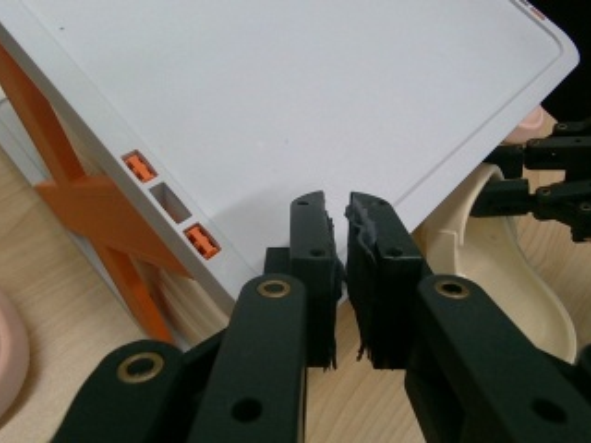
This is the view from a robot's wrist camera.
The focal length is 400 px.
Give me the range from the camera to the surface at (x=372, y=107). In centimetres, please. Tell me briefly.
Seen from the camera, the surface at (x=372, y=107) lies at a depth of 14.8 cm.
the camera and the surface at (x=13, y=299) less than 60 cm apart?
yes
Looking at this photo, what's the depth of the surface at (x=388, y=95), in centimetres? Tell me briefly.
From the viewpoint of this photo, the surface at (x=388, y=95) is 15.3 cm away.
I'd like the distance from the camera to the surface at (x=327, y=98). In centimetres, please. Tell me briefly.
The surface at (x=327, y=98) lies at roughly 14.2 cm from the camera.
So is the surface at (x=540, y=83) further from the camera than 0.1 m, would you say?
yes
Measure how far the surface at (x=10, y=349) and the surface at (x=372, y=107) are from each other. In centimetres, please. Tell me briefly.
A string stretched from the surface at (x=10, y=349) to the surface at (x=372, y=107) would measure 20.8 cm.
